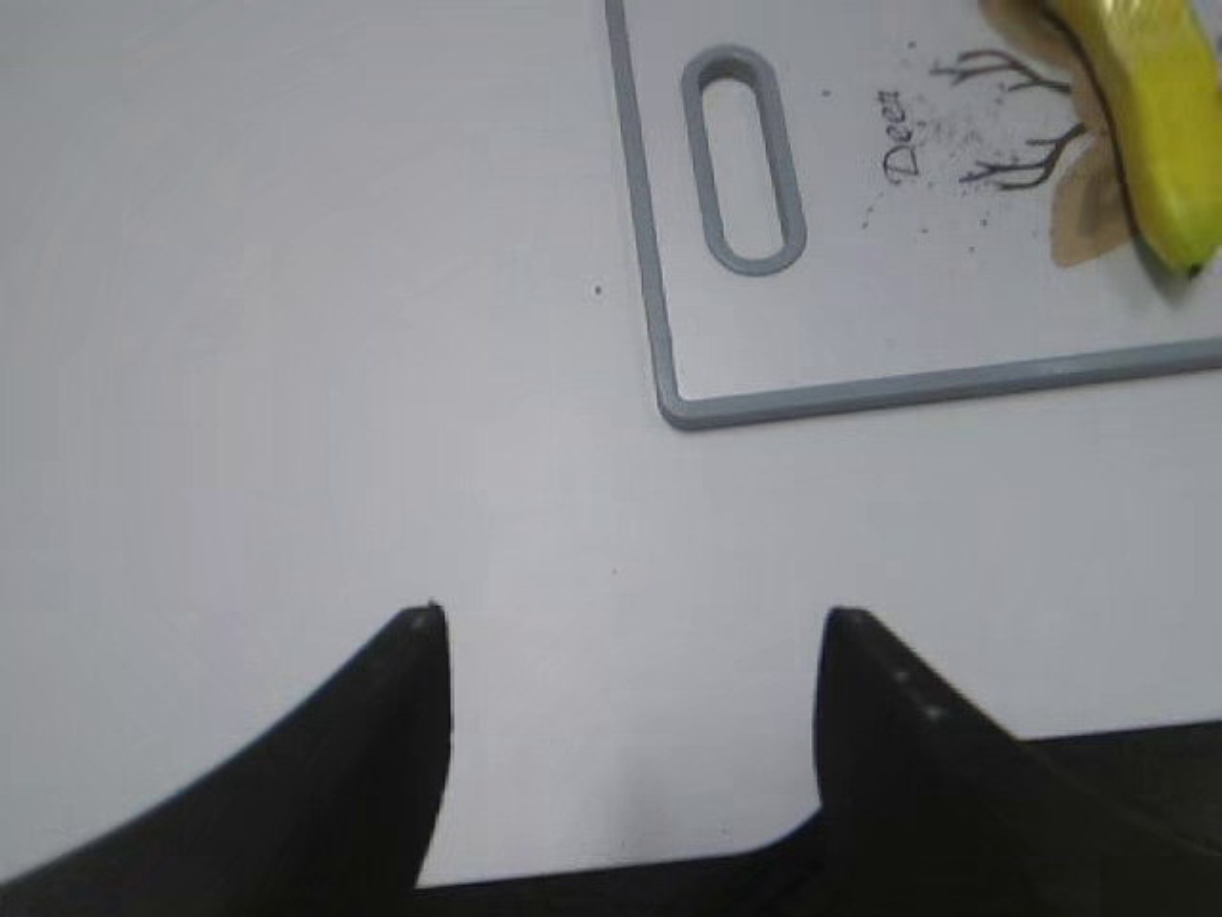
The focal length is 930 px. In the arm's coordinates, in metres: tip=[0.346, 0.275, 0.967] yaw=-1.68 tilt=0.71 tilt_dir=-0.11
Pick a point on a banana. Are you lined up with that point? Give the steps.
Banana: pixel (1148, 48)
Spot straight below the gripper: (621, 741)
Offset right in the picture ≈ 0.200 m
Offset up in the picture ≈ 0.256 m
Picture right, in the arm's axes = (cos(yaw), sin(yaw)) = (cos(-1.68), sin(-1.68)) = (-0.109, -0.994)
Picture up, in the arm's axes = (-sin(yaw), cos(yaw)) = (0.994, -0.109)
Move = offset right · picture right + offset up · picture up = 0.200 · (-0.109, -0.994) + 0.256 · (0.994, -0.109) = (0.233, -0.227) m
Goal = tip + move = (0.346, 0.275) + (0.233, -0.227) = (0.579, 0.048) m
Distance to move = √(0.233² + (-0.227)²) = 0.325 m
Lined up (within 0.02 m)? 0.325 ≥ 0.02, so no
